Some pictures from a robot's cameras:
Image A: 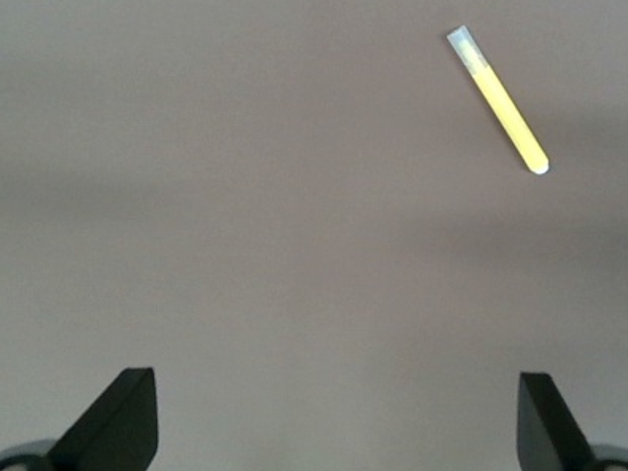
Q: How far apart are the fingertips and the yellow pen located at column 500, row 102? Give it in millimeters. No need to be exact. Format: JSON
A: {"answer_mm": 340}
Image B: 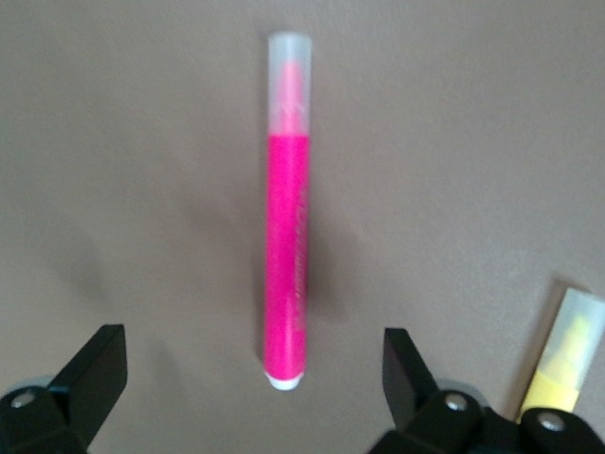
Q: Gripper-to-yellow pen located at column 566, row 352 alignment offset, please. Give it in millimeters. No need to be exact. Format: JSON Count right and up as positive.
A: {"right_mm": 117, "up_mm": -6}
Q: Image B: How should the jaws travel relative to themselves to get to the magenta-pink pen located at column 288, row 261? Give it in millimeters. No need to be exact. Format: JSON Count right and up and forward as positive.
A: {"right_mm": 11, "up_mm": 29, "forward_mm": 5}
